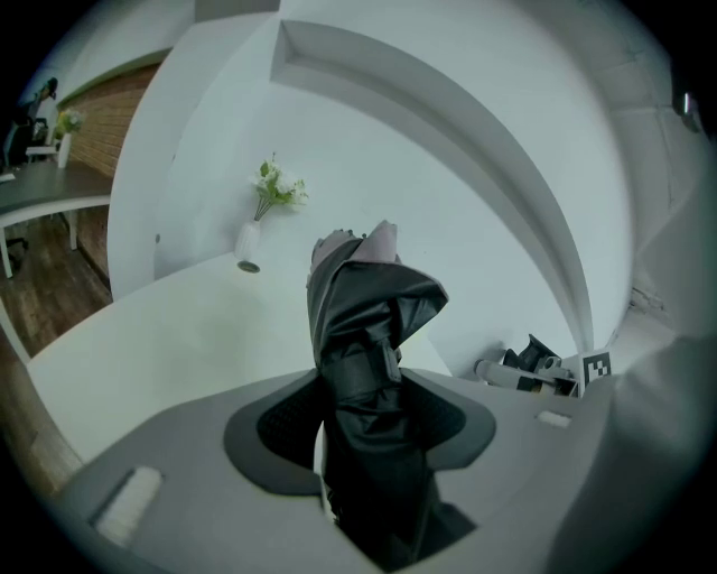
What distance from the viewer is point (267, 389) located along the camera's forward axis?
0.073 m

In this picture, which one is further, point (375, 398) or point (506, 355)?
point (506, 355)

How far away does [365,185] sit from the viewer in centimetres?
45.9

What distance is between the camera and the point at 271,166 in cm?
31.2

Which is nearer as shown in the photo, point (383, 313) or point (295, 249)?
point (383, 313)

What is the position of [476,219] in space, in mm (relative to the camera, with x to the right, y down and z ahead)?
(422, -240, 510)

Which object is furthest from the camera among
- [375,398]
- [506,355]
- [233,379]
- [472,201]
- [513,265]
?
[506,355]

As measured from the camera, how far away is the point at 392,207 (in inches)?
19.21

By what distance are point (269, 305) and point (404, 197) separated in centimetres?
48.4

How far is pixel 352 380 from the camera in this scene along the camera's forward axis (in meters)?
0.089

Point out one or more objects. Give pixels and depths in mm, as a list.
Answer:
- umbrella (364, 369): 91 mm

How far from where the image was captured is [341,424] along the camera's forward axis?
8.0 cm

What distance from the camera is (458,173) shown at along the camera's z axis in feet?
1.483

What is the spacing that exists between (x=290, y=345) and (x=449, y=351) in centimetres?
72.8

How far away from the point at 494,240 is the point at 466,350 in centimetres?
53.0

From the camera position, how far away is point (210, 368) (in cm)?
17.0

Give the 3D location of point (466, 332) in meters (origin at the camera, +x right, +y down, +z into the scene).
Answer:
(0.493, 0.212, 0.683)

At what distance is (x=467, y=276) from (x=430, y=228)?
0.815 ft
